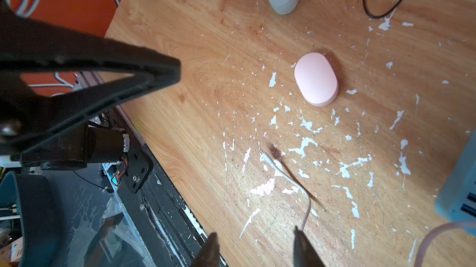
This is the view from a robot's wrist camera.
Question: How far forward along the gripper's axis does the white plug near (264, 155) sit relative to the gripper's fingertips? Roughly is fine.
Answer: 17 centimetres

Question: Is the closest approach of the TCP's axis to the white plug near (264, 155) within 4 centimetres? Write 1 for yes and 0 for no.
Answer: 0

